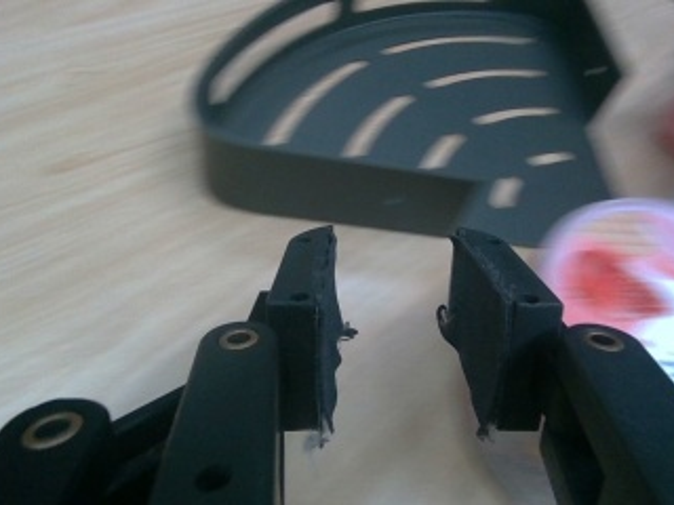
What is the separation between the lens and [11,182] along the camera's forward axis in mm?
203

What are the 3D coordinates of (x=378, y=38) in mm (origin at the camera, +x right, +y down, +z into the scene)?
(28, -144, 307)

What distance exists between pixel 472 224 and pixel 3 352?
0.200 m

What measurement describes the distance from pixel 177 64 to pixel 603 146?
26.0 cm

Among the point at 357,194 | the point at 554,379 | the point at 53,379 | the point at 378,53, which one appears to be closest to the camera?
the point at 554,379

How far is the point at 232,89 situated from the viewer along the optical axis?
0.244m

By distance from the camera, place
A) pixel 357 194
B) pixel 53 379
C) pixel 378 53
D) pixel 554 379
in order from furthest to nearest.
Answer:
1. pixel 378 53
2. pixel 357 194
3. pixel 53 379
4. pixel 554 379

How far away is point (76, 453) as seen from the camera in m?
0.053

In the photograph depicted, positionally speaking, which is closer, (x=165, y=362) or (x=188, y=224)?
(x=165, y=362)

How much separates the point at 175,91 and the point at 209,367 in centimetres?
22.4

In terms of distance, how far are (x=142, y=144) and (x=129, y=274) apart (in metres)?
0.075

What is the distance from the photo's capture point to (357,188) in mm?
193

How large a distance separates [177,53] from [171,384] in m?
0.199

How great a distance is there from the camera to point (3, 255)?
0.183 m

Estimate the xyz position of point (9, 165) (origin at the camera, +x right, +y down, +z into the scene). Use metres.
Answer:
(-0.147, -0.039, 0.209)

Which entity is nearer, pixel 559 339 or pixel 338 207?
pixel 559 339

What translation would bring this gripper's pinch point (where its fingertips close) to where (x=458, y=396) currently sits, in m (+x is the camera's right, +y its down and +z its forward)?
(0.033, 0.048, 0.061)

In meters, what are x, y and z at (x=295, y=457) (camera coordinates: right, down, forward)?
(-0.014, 0.069, 0.154)

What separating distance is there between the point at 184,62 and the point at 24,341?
17.7cm

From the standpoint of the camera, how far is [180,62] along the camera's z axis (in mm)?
267

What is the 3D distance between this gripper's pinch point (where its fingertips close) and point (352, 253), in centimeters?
9.3

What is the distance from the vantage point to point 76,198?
203mm

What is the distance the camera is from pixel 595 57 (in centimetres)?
28.7

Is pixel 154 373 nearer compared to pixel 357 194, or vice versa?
pixel 154 373

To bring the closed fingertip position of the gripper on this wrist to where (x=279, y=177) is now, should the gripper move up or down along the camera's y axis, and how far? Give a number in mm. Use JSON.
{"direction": "up", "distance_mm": 39}

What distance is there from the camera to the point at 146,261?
0.622 feet

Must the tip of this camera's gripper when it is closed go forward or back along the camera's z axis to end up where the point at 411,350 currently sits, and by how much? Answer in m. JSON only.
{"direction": "forward", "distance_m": 0.069}
